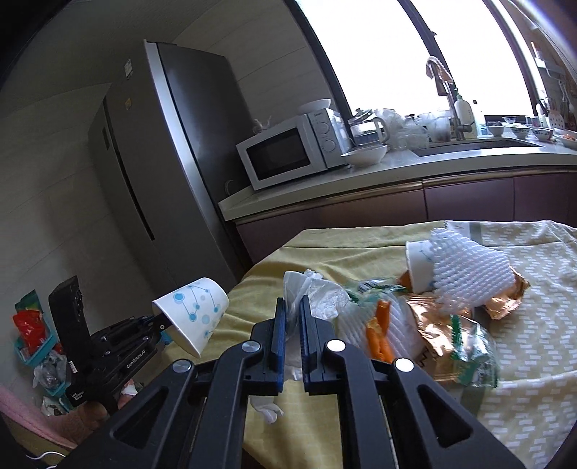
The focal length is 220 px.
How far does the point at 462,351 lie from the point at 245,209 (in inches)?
32.10

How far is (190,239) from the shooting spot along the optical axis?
919mm

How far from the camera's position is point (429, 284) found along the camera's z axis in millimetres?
237

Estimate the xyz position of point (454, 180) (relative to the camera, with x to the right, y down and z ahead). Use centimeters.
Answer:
(47.8, -20.2, 49.4)

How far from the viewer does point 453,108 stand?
679 millimetres

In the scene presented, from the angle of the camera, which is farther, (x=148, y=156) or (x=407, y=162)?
(x=148, y=156)

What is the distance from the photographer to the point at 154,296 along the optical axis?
1.42 m

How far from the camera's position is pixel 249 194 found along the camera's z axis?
1.02 metres

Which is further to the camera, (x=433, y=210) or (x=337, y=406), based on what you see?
(x=433, y=210)

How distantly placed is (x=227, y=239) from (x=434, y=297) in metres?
0.84

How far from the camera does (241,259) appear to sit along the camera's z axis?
97.6cm

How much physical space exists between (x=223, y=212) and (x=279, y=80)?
0.85 m

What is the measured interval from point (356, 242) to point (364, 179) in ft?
0.91

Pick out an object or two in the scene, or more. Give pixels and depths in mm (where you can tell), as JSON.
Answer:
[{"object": "foam fruit net", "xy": [469, 274]}, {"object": "tall fridge", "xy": [152, 155], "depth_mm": 763}, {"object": "crumpled white plastic bag", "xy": [317, 296], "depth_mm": 132}]

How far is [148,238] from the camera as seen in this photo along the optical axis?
3.536 ft

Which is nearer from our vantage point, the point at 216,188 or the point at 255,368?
the point at 255,368

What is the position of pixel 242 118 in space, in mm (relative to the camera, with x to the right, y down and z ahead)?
(-274, -760, 1100)

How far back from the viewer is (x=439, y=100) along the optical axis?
811 millimetres
